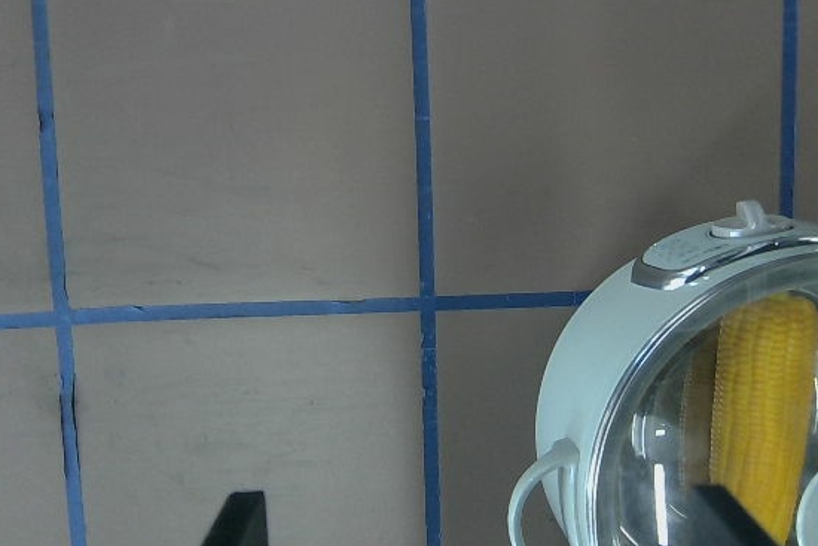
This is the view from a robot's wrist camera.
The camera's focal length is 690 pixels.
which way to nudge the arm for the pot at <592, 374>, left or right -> Right.
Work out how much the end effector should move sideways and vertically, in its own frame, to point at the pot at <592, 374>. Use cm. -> 7.7 centimeters right and 2.3 centimeters down.
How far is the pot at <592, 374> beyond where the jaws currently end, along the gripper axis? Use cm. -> Around 19.1 centimeters.
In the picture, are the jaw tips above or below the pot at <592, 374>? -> Below.
